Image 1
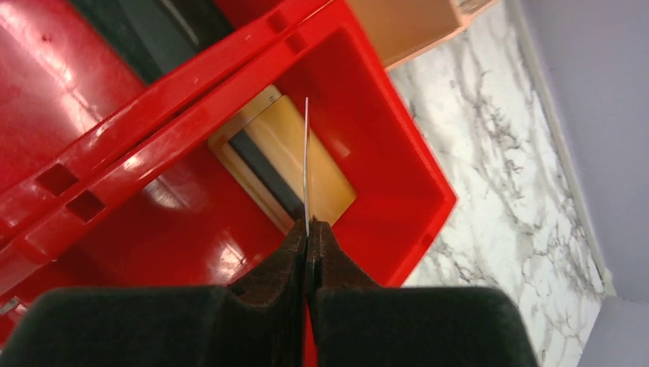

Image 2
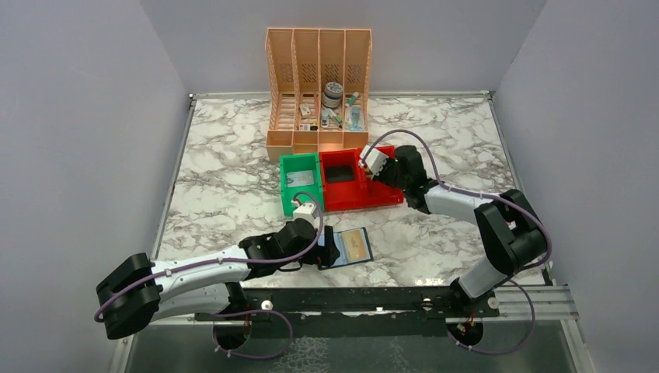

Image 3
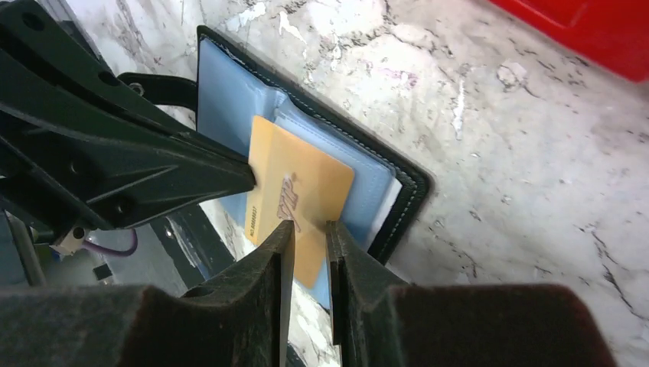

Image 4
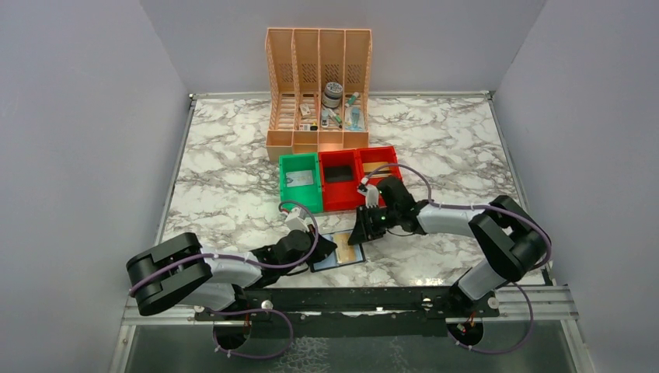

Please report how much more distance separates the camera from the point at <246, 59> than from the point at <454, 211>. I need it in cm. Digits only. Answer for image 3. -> 4.9
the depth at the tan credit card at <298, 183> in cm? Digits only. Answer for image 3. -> 15.4
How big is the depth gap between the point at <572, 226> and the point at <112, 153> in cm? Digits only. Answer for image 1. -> 34.5
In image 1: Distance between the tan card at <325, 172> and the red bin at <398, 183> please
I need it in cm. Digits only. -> 5.1
